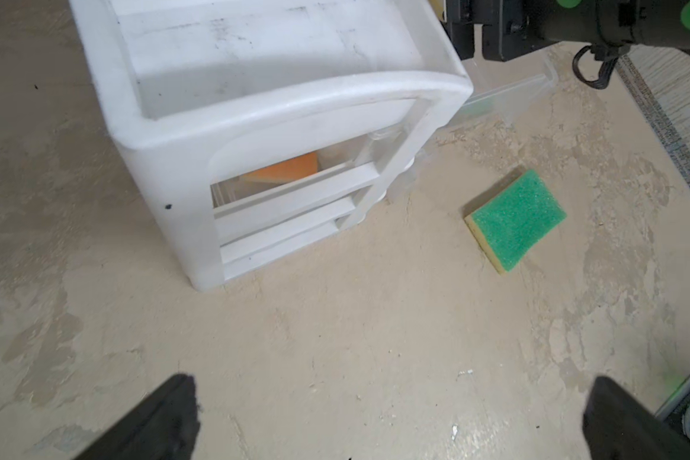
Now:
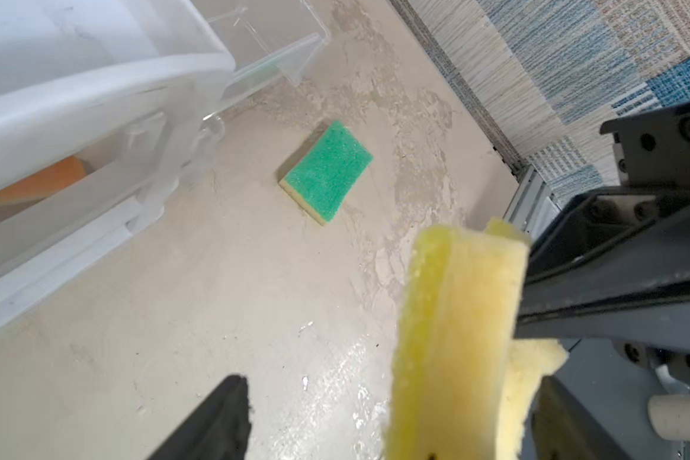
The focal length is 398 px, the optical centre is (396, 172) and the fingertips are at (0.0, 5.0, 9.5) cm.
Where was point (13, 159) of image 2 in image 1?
[304, 136]
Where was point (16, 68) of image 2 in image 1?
[316, 68]
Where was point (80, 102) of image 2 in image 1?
[361, 96]
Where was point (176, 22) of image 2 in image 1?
[428, 48]
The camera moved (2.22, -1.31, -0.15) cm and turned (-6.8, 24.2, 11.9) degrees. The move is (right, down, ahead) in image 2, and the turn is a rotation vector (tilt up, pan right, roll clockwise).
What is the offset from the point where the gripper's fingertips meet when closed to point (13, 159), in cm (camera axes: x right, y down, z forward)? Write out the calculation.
In image 1: (304, 136)
Lens distortion: small
Corrected for the turn = (304, 136) rotated by (6.8, -24.2, -11.9) degrees = (78, 119)
Parallax in x = 78 - 13 = 65 px
Pixels from centre = 78 - 396 = -318 px
Depth = (focal length · move right - pixels from centre · move ahead) / parallax = (398 · 2.22 - (-318) · (-0.15)) / 65 = (883.56 - 47.7) / 65 = 835.86 / 65 = 12.9 cm
Right of the camera = (x - centre x) · depth / focal length = (13 - 396) · 12.9 / 398 = -12.4 cm
Down from the camera = (y - centre y) · depth / focal length = (159 - 172) · 12.9 / 398 = -0.4 cm
Offset = (right, down, depth) - fingertips = (-12.4, -0.4, 12.9) - (0.0, 5.0, 9.5) = (-12.4, -5.4, 3.4) cm
If I closed now, would that point be between the fingertips? no
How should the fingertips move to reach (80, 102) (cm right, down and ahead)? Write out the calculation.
In image 1: (361, 96)
Lens distortion: small
Corrected for the turn = (361, 96) rotated by (6.8, -24.2, -11.9) degrees = (145, 60)
Parallax in x = 145 - 80 = 65 px
Pixels from centre = 145 - 396 = -251 px
Depth = (focal length · move right - pixels from centre · move ahead) / parallax = (398 · 2.22 - (-251) · (-0.15)) / 65 = (883.56 - 37.65) / 65 = 845.91 / 65 = 13.0 cm
Right of the camera ≈ -10.3 cm
Down from the camera ≈ -2.1 cm
Offset = (right, down, depth) - fingertips = (-10.3, -2.1, 13.0) - (0.0, 5.0, 9.5) = (-10.3, -7.1, 3.5) cm
If I closed now, would that point be between the fingertips? no
